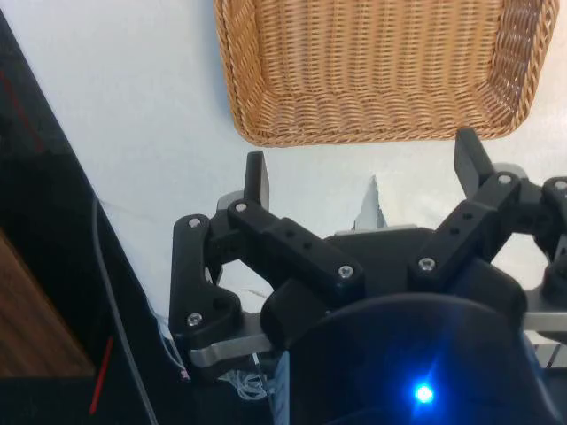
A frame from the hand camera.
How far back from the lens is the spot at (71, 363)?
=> 112.3 cm.
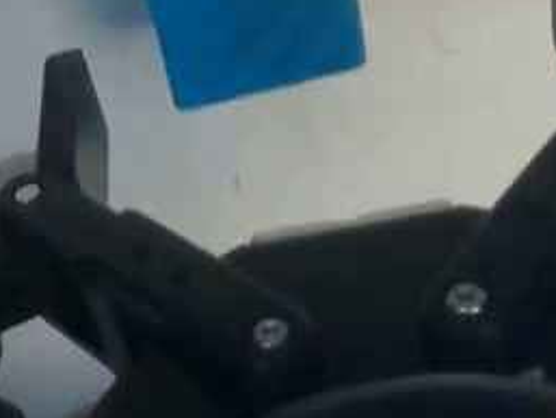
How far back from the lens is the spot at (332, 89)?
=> 38.8 cm.
